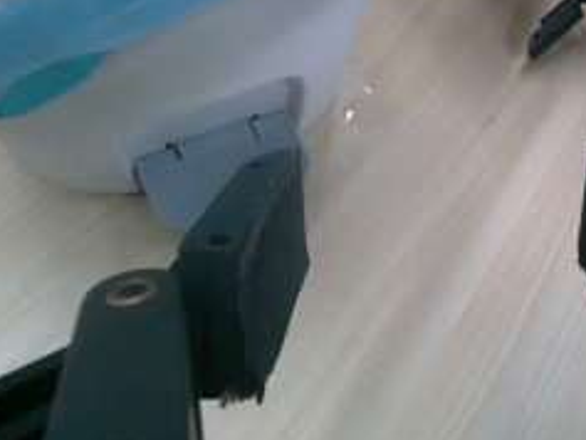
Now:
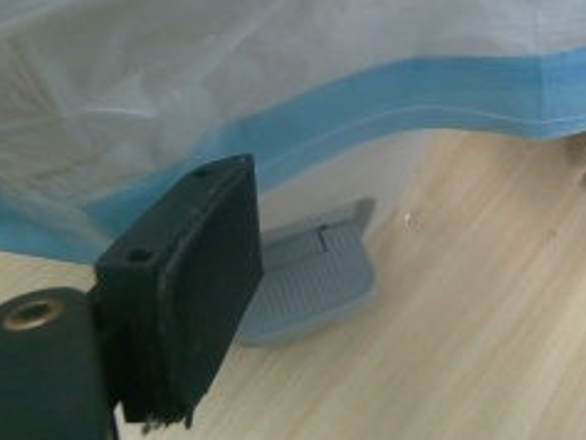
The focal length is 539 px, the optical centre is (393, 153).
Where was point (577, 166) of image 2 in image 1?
[517, 55]
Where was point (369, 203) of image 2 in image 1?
[299, 87]
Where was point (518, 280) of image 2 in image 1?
[456, 165]
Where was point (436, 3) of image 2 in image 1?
out of view
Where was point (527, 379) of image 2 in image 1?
[465, 256]
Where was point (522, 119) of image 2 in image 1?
out of view
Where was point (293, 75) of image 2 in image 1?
out of view
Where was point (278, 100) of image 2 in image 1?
out of view
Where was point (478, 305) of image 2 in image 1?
[417, 190]
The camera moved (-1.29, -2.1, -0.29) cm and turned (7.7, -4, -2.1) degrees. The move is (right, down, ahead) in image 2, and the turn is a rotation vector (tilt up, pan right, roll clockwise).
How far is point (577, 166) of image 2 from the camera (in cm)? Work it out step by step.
Same point in image 1: (517, 55)
Lens distortion: small
Without the rotation = (517, 55) rotated by (-7.7, 4, 2.1) degrees = (557, 133)
Parallax in y = 133 - 166 = -33 px
Pixels from centre = 133 - 153 = -20 px
Depth = (focal length × move down - pixels from centre × move ahead) / parallax = (539 × (-2.1) - (-20) × (-0.29)) / (-33) = (-1131.9 - 5.8) / (-33) = -1137.7 / (-33) = 34.5 cm
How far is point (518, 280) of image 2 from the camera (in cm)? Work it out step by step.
Same point in image 1: (456, 165)
Lens distortion: small
Without the rotation = (456, 165) rotated by (-7.7, 4, 2.1) degrees = (494, 242)
Parallax in y = 242 - 280 = -38 px
Pixels from centre = 242 - 153 = 89 px
Depth = (focal length × move down - pixels from centre × move ahead) / parallax = (539 × (-2.1) - 89 × (-0.29)) / (-38) = (-1131.9 - (-25.81)) / (-38) = -1106.09 / (-38) = 29.1 cm
